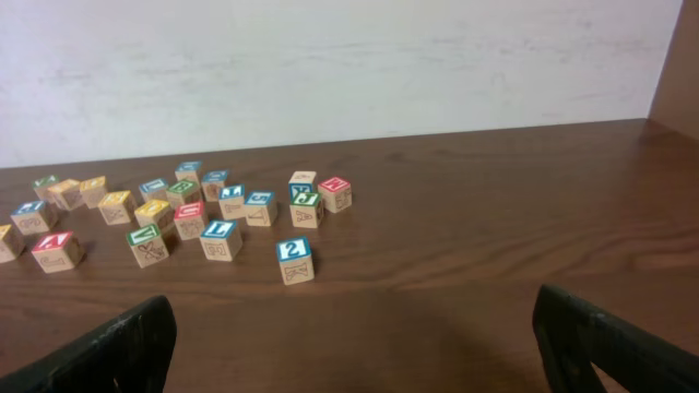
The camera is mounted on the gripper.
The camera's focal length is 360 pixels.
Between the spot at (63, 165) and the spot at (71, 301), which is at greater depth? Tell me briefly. It would be the spot at (63, 165).
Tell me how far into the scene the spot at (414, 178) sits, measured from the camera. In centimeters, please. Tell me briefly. I'd say 48.9 cm.
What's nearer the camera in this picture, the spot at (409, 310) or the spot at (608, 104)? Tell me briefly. I'd say the spot at (409, 310).
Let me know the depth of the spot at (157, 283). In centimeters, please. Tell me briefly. About 34.7 cm.
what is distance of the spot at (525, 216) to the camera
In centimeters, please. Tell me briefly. Maybe 39.9 cm.
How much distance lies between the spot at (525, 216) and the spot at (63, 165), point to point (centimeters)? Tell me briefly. Roughly 73.3 cm in a straight line.
